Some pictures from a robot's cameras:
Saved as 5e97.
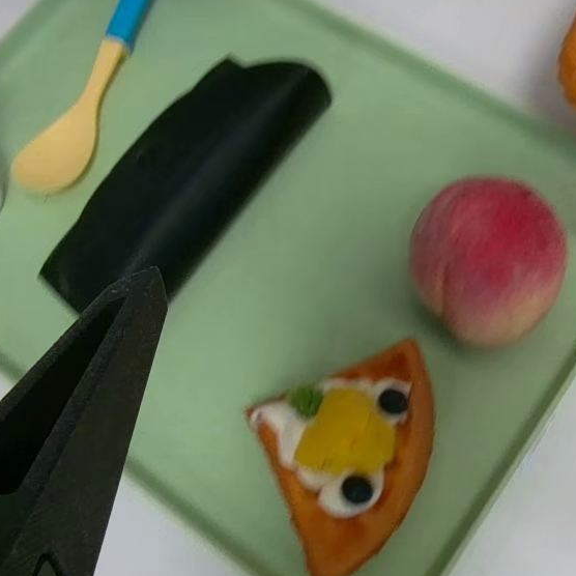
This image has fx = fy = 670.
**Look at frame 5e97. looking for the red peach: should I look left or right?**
right

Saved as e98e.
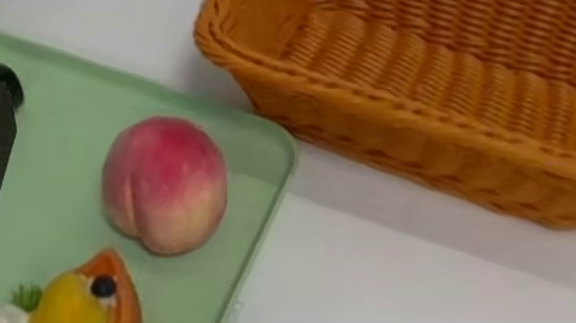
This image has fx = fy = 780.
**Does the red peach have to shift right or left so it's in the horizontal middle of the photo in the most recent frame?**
right

